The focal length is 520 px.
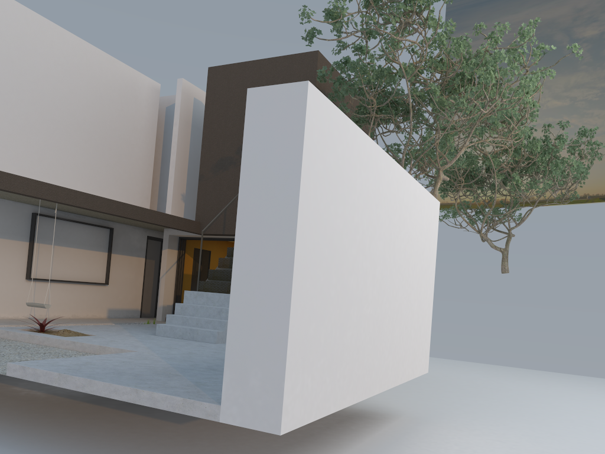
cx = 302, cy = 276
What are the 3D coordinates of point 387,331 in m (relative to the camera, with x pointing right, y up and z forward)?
(0.87, -0.57, 5.38)

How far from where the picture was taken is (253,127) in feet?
12.0

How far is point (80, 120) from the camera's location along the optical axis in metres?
10.9

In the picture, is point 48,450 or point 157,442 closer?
point 48,450

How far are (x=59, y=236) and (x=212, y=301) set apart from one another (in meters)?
4.27

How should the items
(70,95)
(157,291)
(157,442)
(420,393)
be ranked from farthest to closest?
1. (157,291)
2. (70,95)
3. (420,393)
4. (157,442)

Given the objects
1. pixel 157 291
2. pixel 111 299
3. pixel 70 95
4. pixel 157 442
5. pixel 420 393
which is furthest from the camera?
pixel 157 291

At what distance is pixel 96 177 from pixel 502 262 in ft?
35.8

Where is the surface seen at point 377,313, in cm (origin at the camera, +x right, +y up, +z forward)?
(73, -36, 507)

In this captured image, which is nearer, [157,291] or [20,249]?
[20,249]

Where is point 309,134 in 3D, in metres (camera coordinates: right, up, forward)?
(0.05, 0.96, 3.55)

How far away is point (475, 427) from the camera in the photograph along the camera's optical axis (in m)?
6.89

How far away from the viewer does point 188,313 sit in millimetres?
8384

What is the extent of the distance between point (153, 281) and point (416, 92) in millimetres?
8017

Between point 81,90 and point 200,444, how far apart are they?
8704 mm

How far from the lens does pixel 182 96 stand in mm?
12475

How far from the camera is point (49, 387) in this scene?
730 centimetres

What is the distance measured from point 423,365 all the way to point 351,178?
3.48m

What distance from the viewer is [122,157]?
11971mm

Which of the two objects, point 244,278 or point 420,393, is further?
point 420,393

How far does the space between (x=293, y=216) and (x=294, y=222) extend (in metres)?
0.04

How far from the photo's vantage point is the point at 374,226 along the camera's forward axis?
4854mm

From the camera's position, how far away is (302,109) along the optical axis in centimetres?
350
